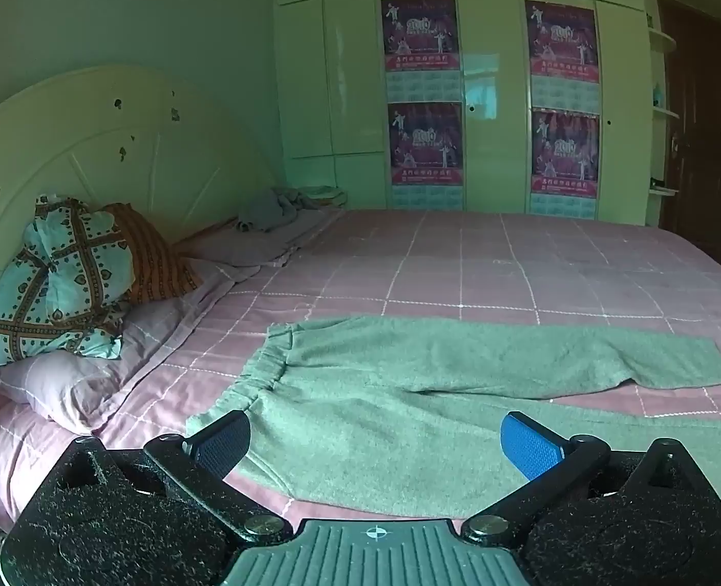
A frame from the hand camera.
camera-to-surface at [216, 135] distance (mm):
1451
sensor-to-pink checked bedsheet at [480, 259] distance (mm):
1035
which farther the surface at [86, 198] vs the surface at [313, 225]:
surface at [313, 225]
spatial distance the pillows at [59, 286] to the surface at [463, 337] (mm):
875
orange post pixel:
orange post not visible
